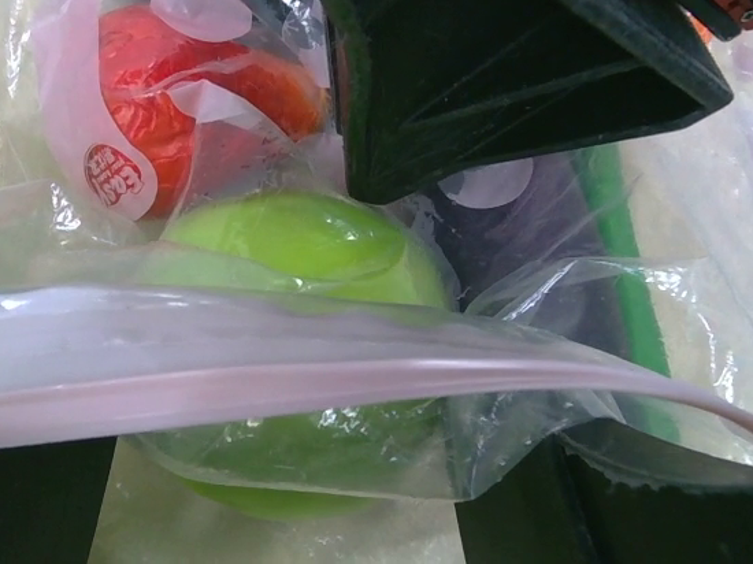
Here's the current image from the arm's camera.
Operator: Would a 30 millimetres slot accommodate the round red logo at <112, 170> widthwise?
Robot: yes
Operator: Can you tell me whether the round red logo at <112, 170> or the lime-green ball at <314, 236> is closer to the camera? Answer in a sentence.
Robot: Of the round red logo at <112, 170> and the lime-green ball at <314, 236>, the shallower in depth is the lime-green ball.
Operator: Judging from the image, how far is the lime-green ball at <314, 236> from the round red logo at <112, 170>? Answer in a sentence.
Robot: As the crow flies, the lime-green ball at <314, 236> to the round red logo at <112, 170> is 5.7 centimetres.
